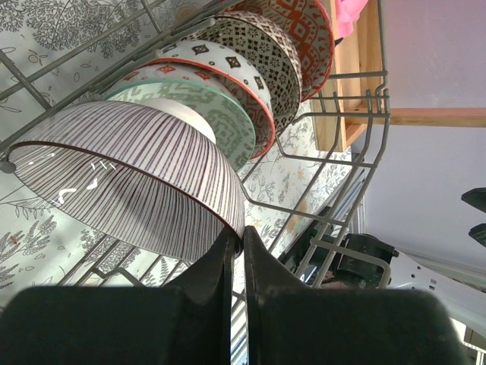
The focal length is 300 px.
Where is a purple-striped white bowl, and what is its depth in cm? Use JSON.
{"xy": [164, 178], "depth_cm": 9.8}
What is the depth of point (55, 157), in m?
0.140
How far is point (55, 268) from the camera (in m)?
0.240
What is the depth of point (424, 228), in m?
0.755
